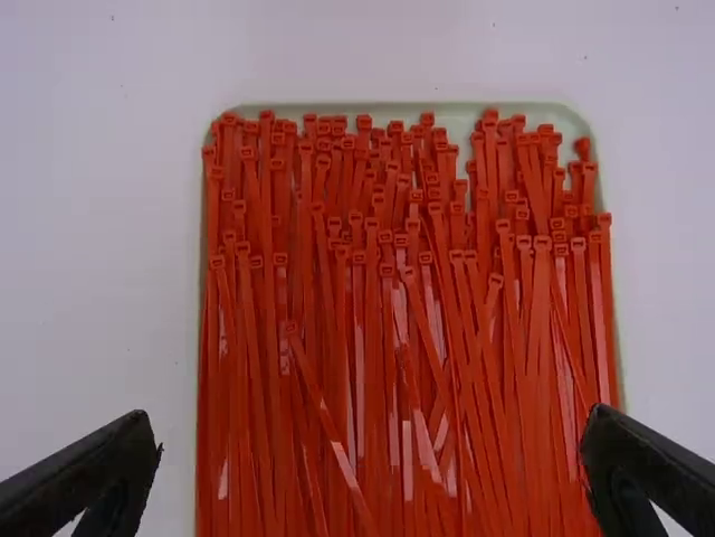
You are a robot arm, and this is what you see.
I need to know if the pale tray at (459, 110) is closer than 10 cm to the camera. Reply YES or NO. NO
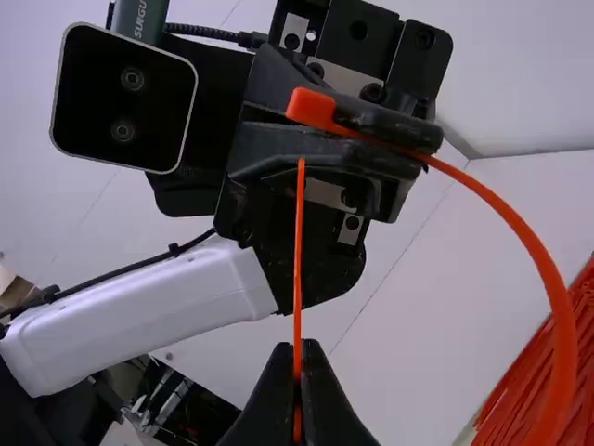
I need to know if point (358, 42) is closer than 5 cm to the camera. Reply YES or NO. NO
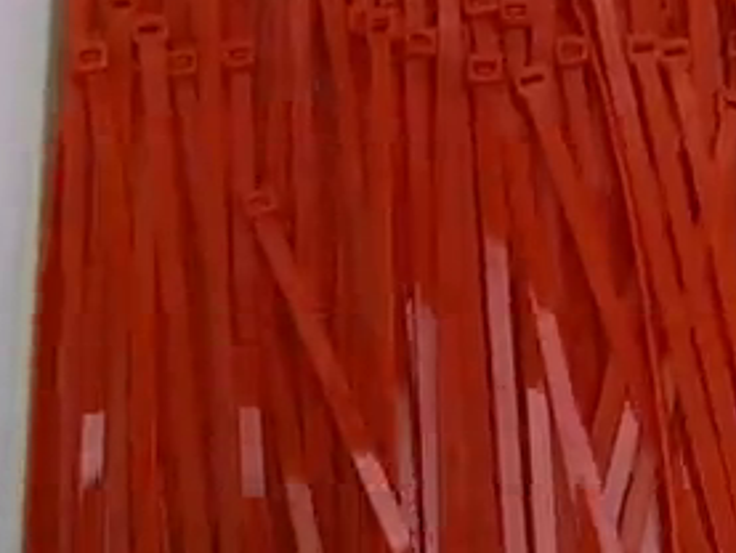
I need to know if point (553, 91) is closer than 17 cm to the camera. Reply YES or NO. NO
